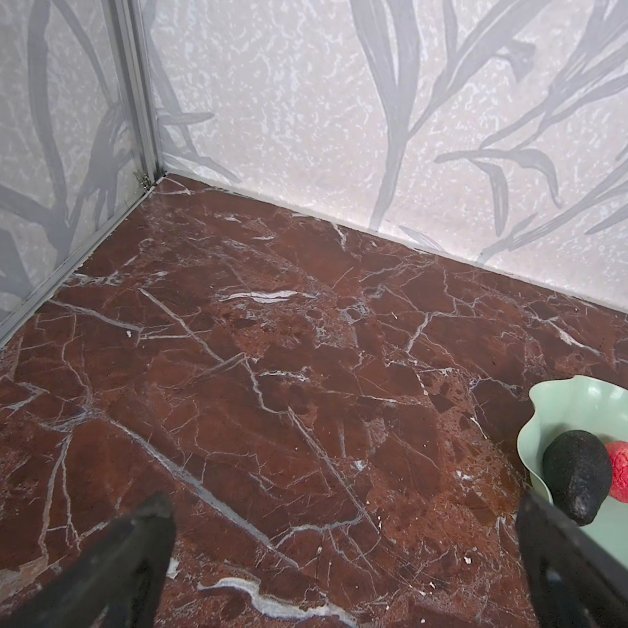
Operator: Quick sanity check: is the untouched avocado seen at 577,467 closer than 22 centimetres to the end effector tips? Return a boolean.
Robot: False
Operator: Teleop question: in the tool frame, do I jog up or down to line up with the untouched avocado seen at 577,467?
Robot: Down
